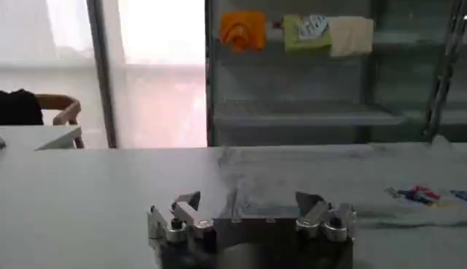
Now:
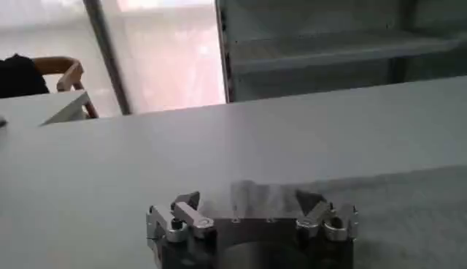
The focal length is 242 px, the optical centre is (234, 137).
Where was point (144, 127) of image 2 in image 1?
[123, 159]
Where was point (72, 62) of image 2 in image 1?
[72, 101]
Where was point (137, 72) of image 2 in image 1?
[130, 115]
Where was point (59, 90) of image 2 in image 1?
[54, 123]
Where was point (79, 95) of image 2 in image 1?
[74, 129]
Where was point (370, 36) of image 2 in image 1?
[336, 106]
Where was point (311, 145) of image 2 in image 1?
[249, 182]
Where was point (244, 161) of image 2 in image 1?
[194, 189]
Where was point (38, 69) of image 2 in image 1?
[39, 103]
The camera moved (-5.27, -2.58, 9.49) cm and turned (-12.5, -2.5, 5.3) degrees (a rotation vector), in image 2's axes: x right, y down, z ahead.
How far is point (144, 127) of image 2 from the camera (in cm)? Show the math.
Same point in image 1: (123, 159)
Lens distortion: small
With the camera's turn undone = (123, 159) rotated by (12.5, 2.5, -5.3) degrees = (136, 116)
Shift in y = 116 - 127 = -11 px
Pixels from centre = 116 - 137 = -21 px
Depth = (focal length * move down - pixels from centre * move ahead) / shift = (242 * (-2.58) - (-21) * 9.49) / (-11) = (-624.36 - (-199.29)) / (-11) = -425.07 / (-11) = 38.6 cm
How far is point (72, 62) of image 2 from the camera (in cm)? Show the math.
Same point in image 1: (72, 101)
Lens distortion: small
With the camera's turn undone = (72, 101) rotated by (12.5, 2.5, -5.3) degrees = (74, 62)
Shift in x = 74 - 72 = 2 px, too small to triangulate
Depth ≈ 124.9 cm
